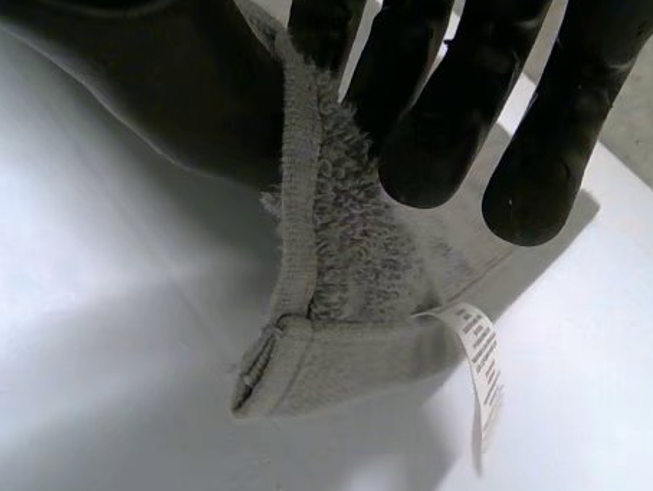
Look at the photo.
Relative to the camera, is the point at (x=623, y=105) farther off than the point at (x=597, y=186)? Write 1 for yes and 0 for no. 1
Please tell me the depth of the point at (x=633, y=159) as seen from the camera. 0.580 m.
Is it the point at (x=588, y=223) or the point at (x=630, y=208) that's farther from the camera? The point at (x=630, y=208).
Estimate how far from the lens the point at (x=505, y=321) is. 0.267 m.
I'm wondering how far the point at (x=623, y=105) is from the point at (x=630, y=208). 0.145 m.
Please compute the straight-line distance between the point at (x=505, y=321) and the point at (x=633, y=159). 0.413 m.
